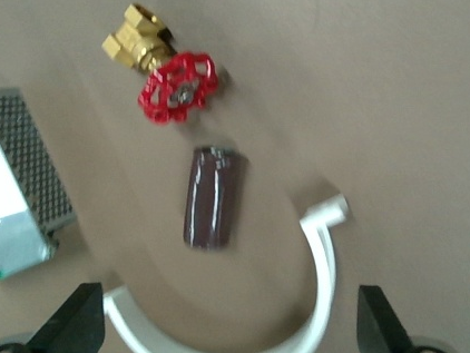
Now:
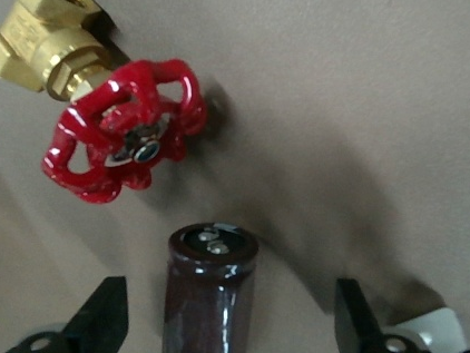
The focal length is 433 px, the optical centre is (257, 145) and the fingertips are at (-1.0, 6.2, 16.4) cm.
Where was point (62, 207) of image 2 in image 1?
[132, 135]
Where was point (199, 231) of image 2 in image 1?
[209, 148]
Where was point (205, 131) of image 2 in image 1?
[216, 93]
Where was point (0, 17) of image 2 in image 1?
[116, 28]
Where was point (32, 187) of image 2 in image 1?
[116, 125]
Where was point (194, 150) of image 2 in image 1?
[210, 104]
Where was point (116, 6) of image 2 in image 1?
[174, 25]
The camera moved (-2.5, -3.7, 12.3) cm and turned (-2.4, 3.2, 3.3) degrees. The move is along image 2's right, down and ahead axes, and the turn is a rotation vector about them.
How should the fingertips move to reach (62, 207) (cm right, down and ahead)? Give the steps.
Same point in image 1: (132, 135)
Lens distortion: small
Without the rotation = (132, 135) rotated by (2.4, -3.2, -3.3) degrees = (104, 125)
Parallax in y = 125 - 207 = -82 px
Pixels from centre = 125 - 145 = -20 px
Depth = (focal length * move down - pixels from centre * move ahead) / parallax = (433 * (-3.7) - (-20) * 12.3) / (-82) = (-1602.1 - (-246)) / (-82) = -1356.1 / (-82) = 16.5 cm
Right of the camera = (x - centre x) * depth / focal length = (62 - 257) * 16.5 / 433 = -7.4 cm
Down from the camera = (y - centre y) * depth / focal length = (207 - 145) * 16.5 / 433 = 2.4 cm
Offset = (right, down, depth) - fingertips = (-7.4, 2.4, 16.5) - (-1.0, 6.2, 16.4) = (-6.4, -3.8, 0.1) cm
Between the fingers? no
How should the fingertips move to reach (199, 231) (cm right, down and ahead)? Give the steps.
Same point in image 1: (209, 148)
Lens distortion: small
Without the rotation = (209, 148) rotated by (2.4, -3.2, -3.3) degrees = (184, 133)
Parallax in y = 133 - 231 = -98 px
Pixels from centre = 133 - 145 = -12 px
Depth = (focal length * move down - pixels from centre * move ahead) / parallax = (433 * (-3.7) - (-12) * 12.3) / (-98) = (-1602.1 - (-147.6)) / (-98) = -1454.5 / (-98) = 14.8 cm
Right of the camera = (x - centre x) * depth / focal length = (199 - 257) * 14.8 / 433 = -2.0 cm
Down from the camera = (y - centre y) * depth / focal length = (231 - 145) * 14.8 / 433 = 2.9 cm
Offset = (right, down, depth) - fingertips = (-2.0, 2.9, 14.8) - (-1.0, 6.2, 16.4) = (-1.0, -3.3, -1.6) cm
Between the fingers? no
